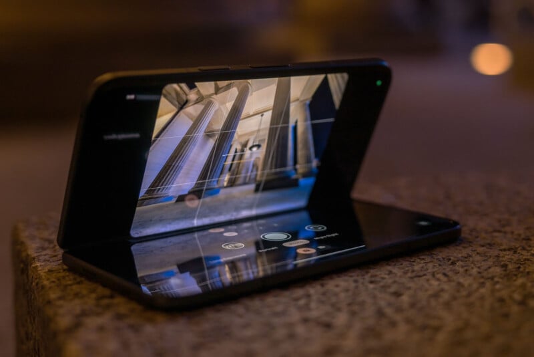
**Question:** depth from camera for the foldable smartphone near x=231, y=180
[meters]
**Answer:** ~0.400 meters

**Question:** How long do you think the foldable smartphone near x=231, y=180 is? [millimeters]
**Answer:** ~162 millimeters

